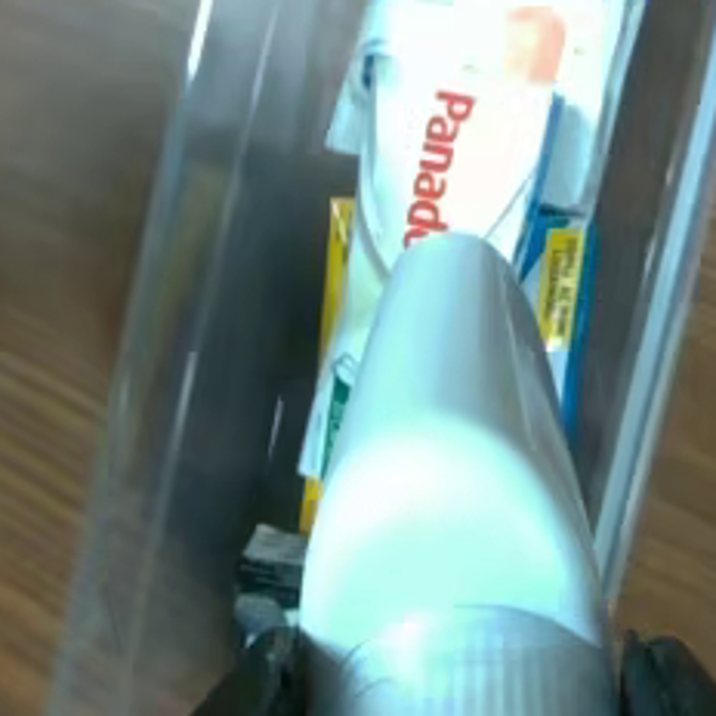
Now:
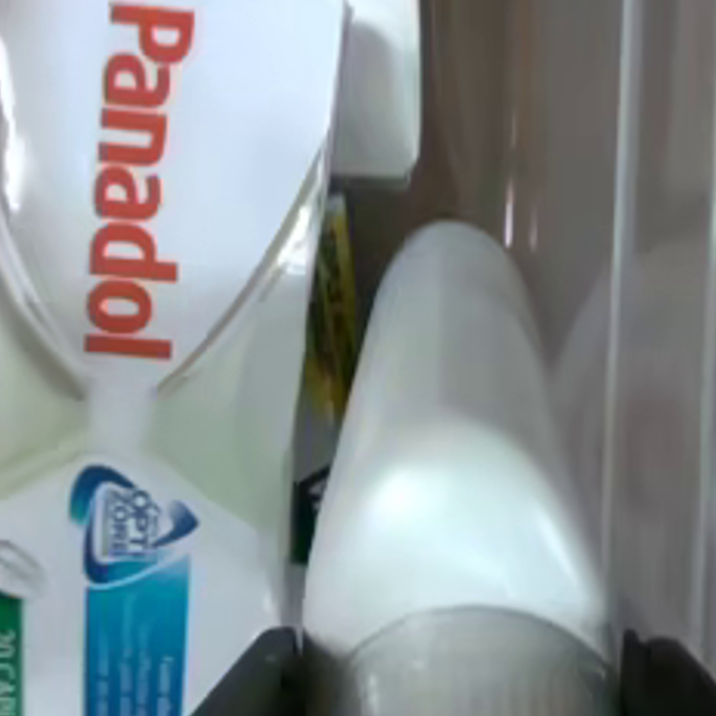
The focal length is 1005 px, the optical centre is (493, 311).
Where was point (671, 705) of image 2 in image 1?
on the gripper
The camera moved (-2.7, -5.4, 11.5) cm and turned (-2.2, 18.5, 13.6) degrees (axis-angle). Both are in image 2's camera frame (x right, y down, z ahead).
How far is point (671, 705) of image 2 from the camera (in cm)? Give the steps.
Match in image 1: it moves with the camera, so can't triangulate
Depth by eye ≈ 7.6 cm
